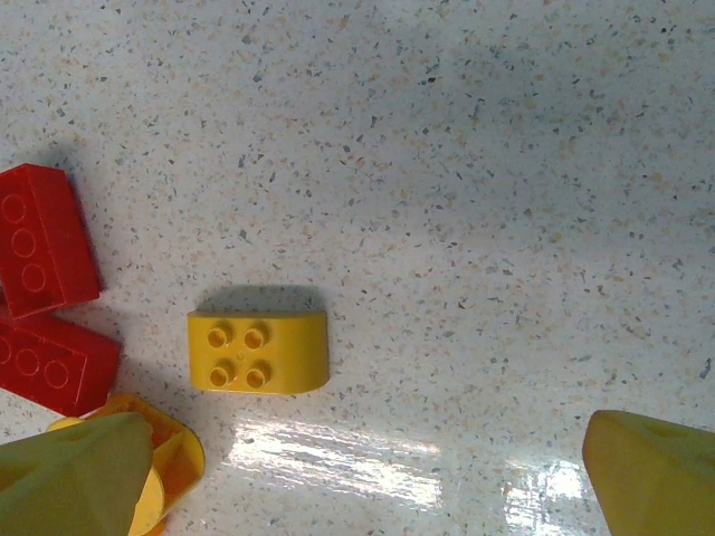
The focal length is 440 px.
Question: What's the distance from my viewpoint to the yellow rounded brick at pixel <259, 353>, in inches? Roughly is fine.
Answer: 7 inches.

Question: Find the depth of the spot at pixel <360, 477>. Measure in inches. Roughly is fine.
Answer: 8 inches.

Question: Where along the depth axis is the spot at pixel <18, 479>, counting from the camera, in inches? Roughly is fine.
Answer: 3 inches.

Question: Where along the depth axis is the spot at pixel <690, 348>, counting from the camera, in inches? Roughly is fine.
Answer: 6 inches.

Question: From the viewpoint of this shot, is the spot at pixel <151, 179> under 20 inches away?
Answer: Yes.

